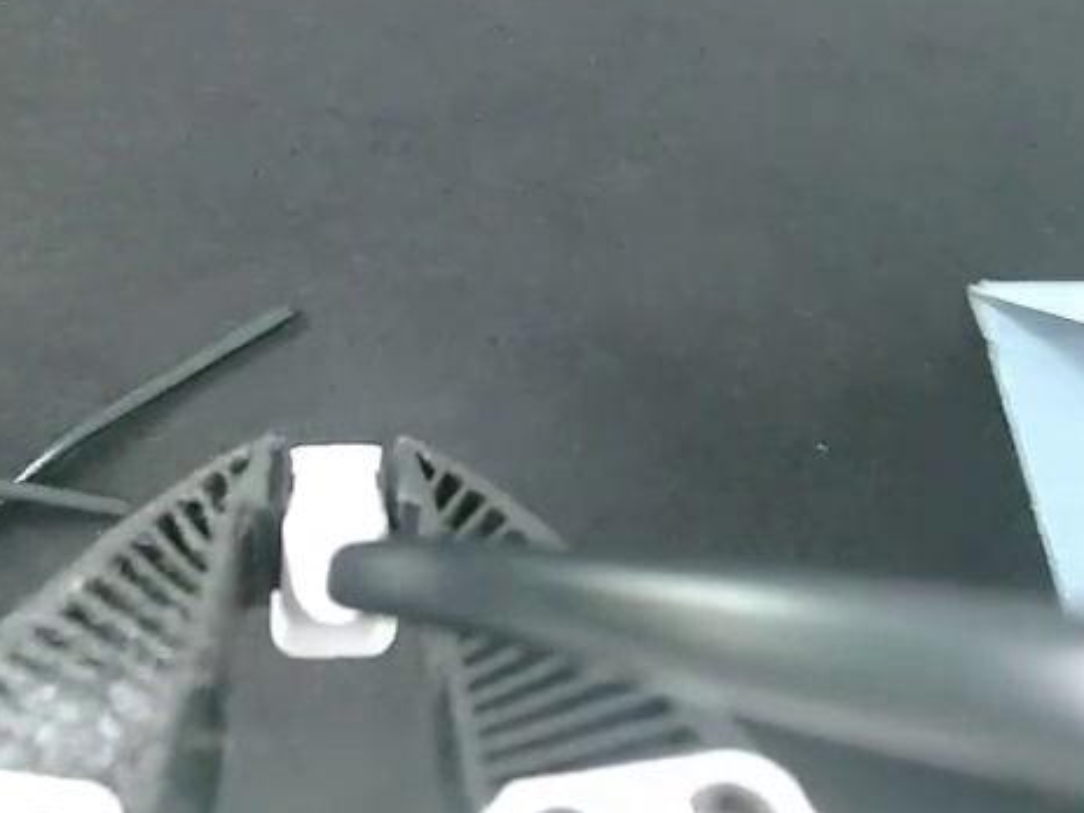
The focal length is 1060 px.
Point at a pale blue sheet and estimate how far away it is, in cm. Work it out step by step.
Location: (1080, 427)
Opposite edges: (1059, 284), (1059, 591)
Apparent span = 591 - 284 = 307 px
Actual span: about 7.4 cm
Depth = focal length * actual span / apparent span = 1060 * 7.4 / 307 = 25.6 cm
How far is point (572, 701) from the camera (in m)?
0.086
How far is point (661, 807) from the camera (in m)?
0.075
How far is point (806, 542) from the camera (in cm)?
24.3
